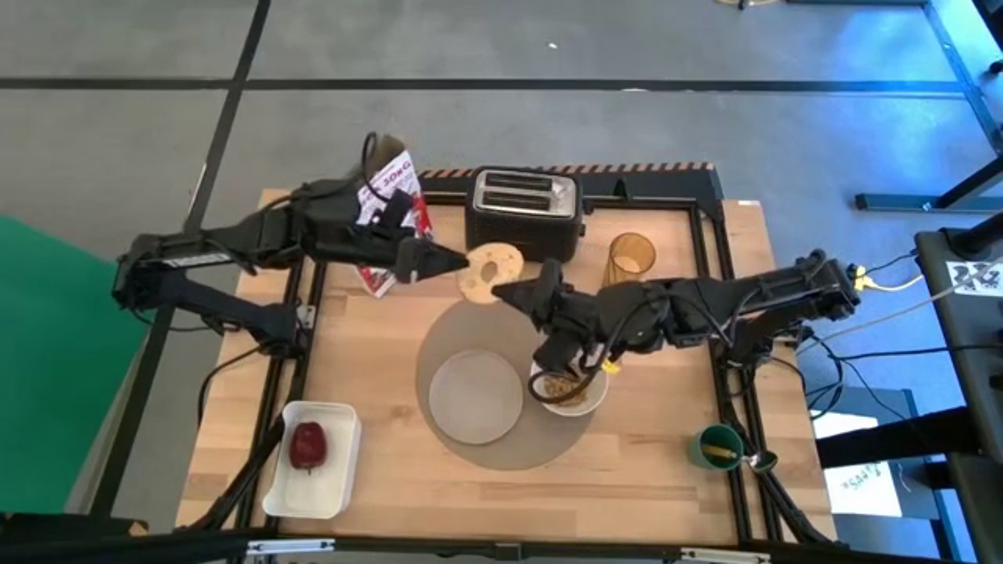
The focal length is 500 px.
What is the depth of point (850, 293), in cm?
66.7
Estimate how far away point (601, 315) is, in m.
0.60
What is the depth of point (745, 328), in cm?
89.7
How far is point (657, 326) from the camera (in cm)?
56.5
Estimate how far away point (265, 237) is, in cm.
63.0
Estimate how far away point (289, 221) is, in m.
0.65
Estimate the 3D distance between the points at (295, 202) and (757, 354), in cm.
80.0
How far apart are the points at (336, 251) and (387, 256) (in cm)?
6.6
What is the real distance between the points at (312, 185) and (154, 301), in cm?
34.0
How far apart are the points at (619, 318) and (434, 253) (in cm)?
26.2
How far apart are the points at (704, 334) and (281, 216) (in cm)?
54.2
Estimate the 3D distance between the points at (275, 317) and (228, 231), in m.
0.29
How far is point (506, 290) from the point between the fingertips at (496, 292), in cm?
2.0
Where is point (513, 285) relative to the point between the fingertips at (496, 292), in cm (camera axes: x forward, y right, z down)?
-1.5, 2.3, -0.9
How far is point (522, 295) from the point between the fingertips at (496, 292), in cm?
4.4
